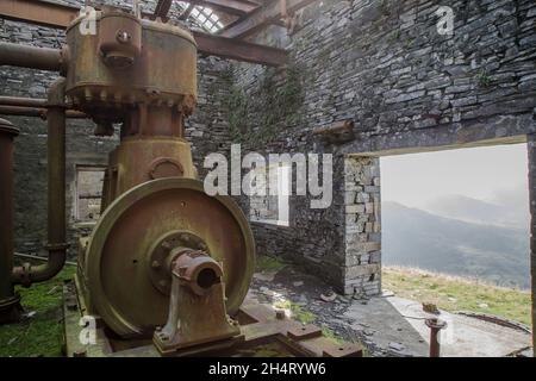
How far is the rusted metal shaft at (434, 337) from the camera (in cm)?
284.8
